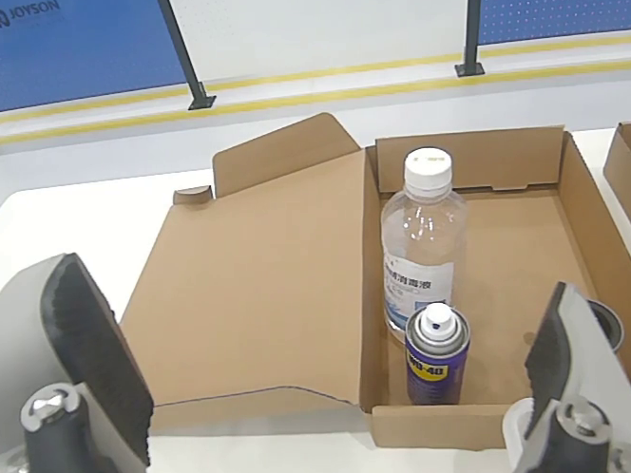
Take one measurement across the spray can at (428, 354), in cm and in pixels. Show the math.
Physical span ~ 4.0 cm
Edge pixels: (406, 354), (467, 354)
Apparent span = 467 - 406 = 61 px
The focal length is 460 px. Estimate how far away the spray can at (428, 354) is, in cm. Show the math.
Depth = focal length * physical span / apparent span = 460 * 4.0 / 61 = 30.2 cm
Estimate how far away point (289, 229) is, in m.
0.472
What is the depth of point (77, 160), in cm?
230.9
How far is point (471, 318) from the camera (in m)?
0.418
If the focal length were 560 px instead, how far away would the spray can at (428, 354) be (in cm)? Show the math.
Depth = focal length * physical span / apparent span = 560 * 4.0 / 61 = 36.7 cm
